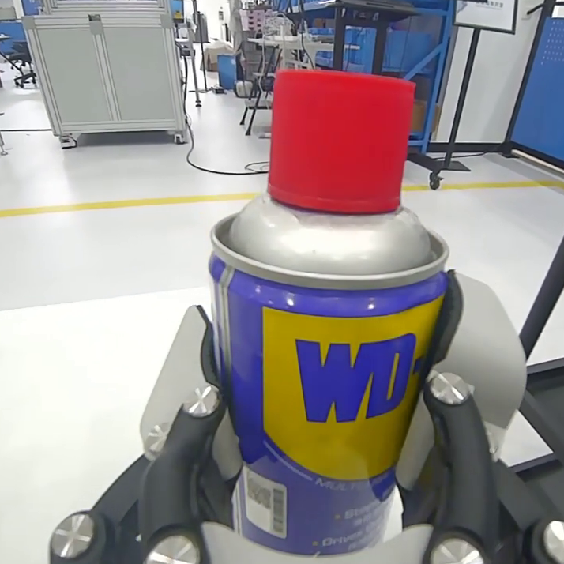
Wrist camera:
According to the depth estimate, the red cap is 3 inches from the camera.
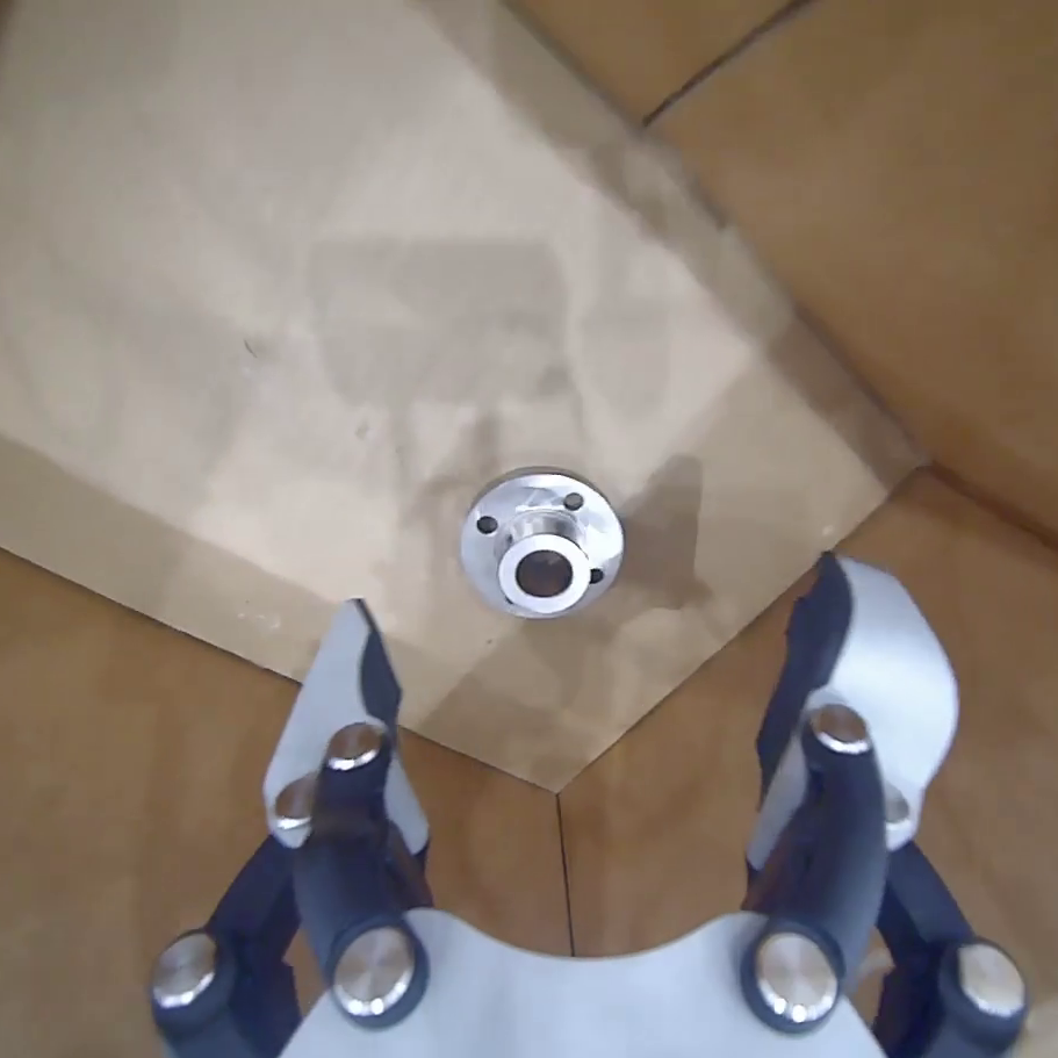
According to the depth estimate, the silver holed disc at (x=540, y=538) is 7 inches from the camera.
